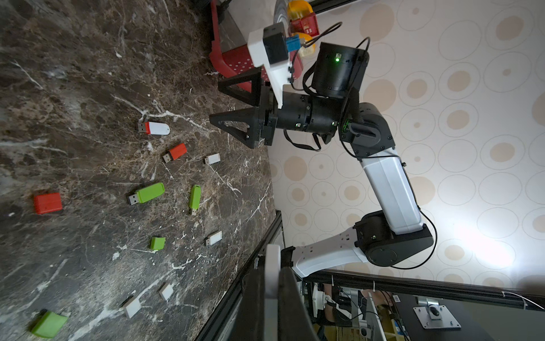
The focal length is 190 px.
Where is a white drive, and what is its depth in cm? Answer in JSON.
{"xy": [156, 128], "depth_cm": 30.4}
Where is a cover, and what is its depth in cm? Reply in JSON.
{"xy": [271, 277], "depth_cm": 8.8}
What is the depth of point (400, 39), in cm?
63.5
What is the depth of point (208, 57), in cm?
45.5
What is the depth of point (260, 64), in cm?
24.3
